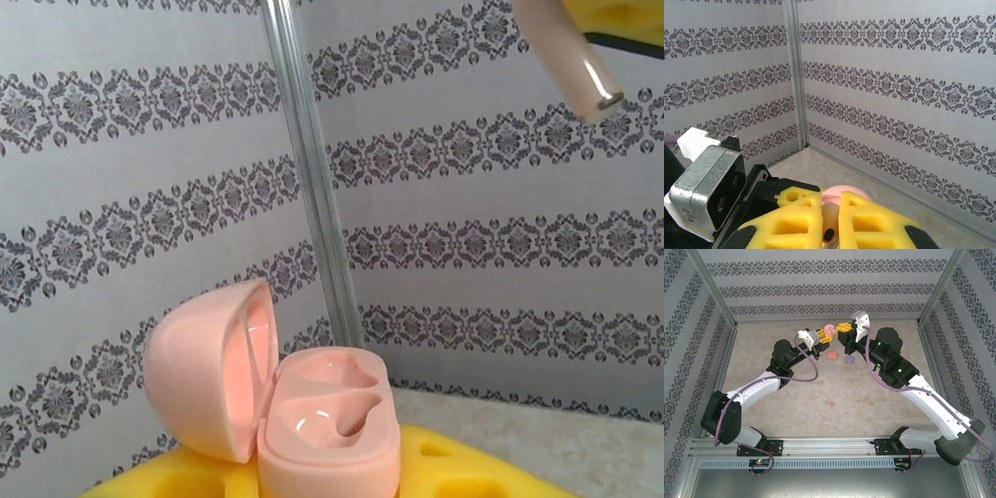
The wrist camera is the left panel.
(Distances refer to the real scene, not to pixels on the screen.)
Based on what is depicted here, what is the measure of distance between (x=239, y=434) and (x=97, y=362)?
514mm

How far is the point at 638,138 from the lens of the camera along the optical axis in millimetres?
567

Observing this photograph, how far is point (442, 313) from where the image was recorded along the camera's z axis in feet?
2.532

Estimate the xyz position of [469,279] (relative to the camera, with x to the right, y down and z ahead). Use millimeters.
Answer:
(197, 44, 730)

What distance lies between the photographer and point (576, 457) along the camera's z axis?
55.8 centimetres

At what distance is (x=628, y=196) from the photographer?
0.589m

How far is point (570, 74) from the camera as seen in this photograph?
71 millimetres

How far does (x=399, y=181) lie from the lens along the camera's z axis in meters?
0.742

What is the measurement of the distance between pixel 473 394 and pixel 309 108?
50.5 centimetres

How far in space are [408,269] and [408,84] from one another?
26.7cm

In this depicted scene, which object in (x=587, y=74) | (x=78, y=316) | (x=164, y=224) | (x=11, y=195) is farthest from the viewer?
(x=164, y=224)

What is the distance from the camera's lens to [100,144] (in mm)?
533

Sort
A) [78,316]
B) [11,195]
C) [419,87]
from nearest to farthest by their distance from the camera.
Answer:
[11,195], [78,316], [419,87]

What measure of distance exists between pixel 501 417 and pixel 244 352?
0.652 meters

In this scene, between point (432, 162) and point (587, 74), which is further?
point (432, 162)

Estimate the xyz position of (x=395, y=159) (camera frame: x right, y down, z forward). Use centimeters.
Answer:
(9.0, -12.7, 73.5)

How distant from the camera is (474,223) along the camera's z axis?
701 mm

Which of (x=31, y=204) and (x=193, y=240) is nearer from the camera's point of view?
(x=31, y=204)

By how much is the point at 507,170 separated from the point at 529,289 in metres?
0.164

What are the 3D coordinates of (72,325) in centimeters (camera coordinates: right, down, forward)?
(-25.8, 7.5, 50.0)

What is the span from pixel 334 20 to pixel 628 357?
59.3 centimetres

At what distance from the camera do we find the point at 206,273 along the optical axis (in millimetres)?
643

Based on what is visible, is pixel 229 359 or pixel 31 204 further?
pixel 31 204
